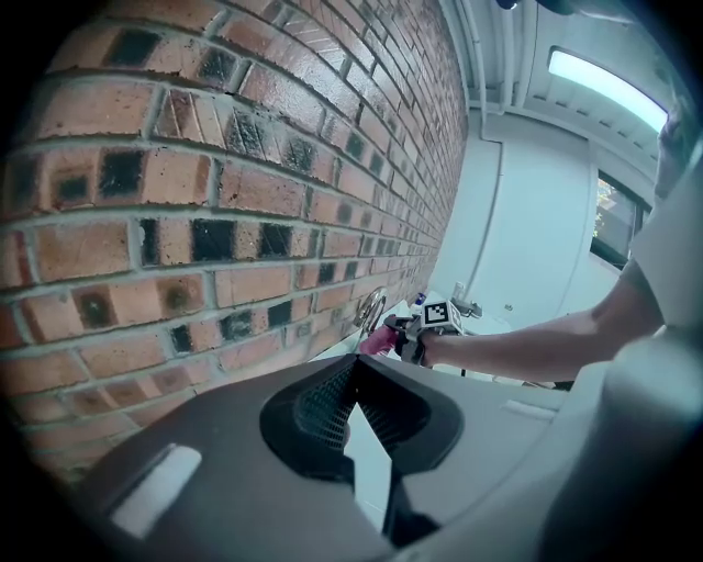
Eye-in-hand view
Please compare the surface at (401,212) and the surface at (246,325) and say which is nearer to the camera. surface at (246,325)
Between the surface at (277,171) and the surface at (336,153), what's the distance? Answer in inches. 4.2
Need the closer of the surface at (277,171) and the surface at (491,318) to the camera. surface at (277,171)
